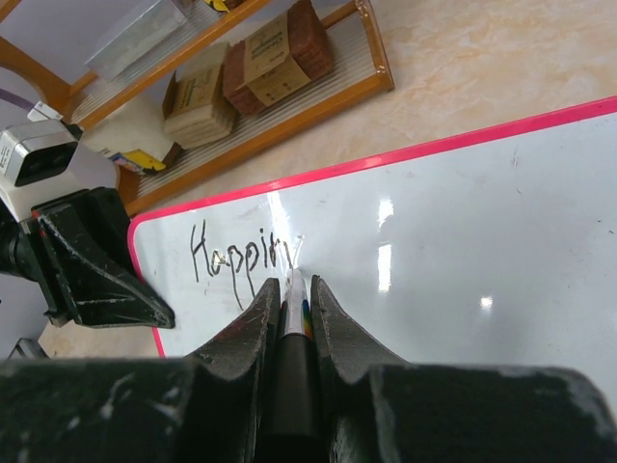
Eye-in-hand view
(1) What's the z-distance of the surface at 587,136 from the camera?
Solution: The depth is 5.6 inches.
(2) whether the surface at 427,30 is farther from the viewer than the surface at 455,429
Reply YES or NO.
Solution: YES
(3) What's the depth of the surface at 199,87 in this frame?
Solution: Roughly 22.2 inches.
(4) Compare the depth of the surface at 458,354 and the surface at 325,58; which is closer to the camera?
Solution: the surface at 458,354
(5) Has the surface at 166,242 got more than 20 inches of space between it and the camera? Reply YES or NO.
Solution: NO
